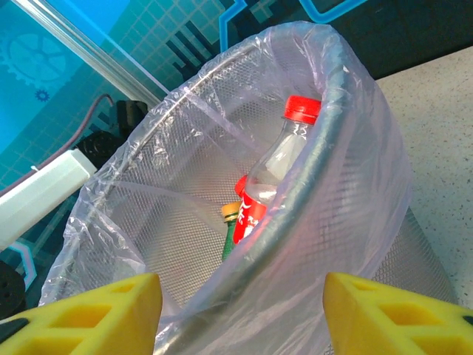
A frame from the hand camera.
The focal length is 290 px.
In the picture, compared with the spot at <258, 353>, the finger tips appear higher.
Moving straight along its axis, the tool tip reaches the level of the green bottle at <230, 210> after 225 mm.
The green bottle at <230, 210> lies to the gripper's left.
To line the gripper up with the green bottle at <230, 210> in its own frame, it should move 10 mm to the left and 112 mm down.
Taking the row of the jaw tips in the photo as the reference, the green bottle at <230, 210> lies above it.
